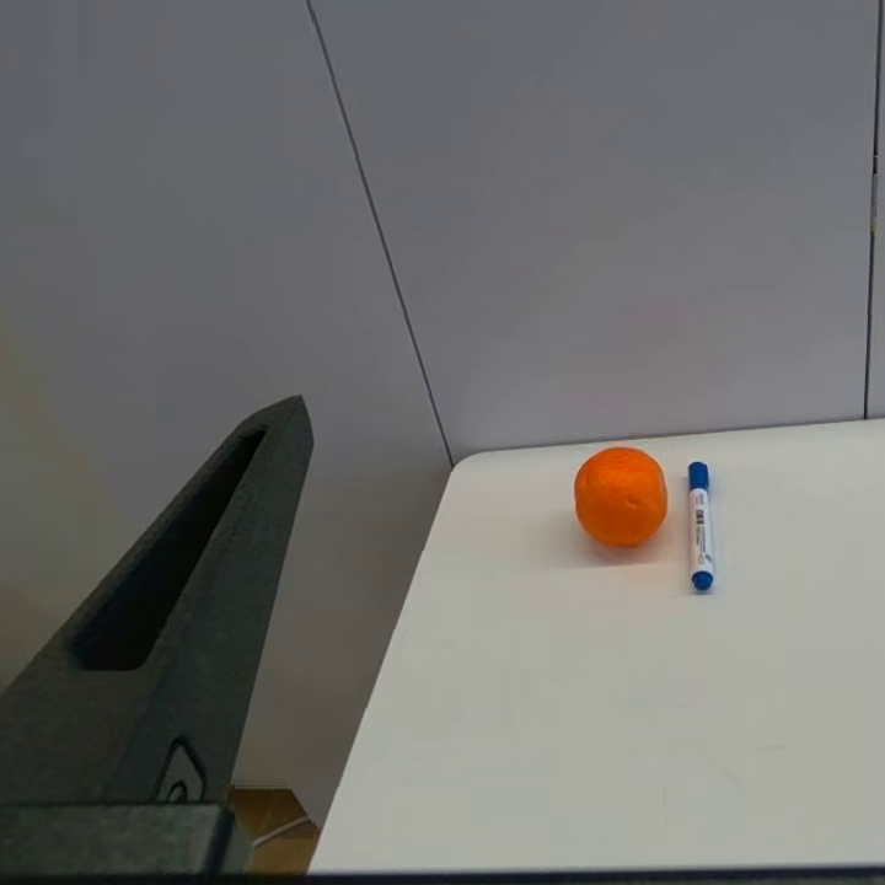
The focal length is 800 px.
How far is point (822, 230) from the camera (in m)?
0.64
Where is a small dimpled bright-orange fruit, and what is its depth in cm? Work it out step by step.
Position in the image: (623, 499)
Edges: (620, 448), (620, 546)
Apparent size = 546 - 448 = 98 px
Actual size ~ 7.7 cm
Distance from the camera = focal length * actual size / apparent size = 800 * 7.7 / 98 = 62.9 cm
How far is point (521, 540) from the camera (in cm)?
67.6
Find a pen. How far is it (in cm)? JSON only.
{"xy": [700, 468], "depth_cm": 68.7}
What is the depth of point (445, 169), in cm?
63.2
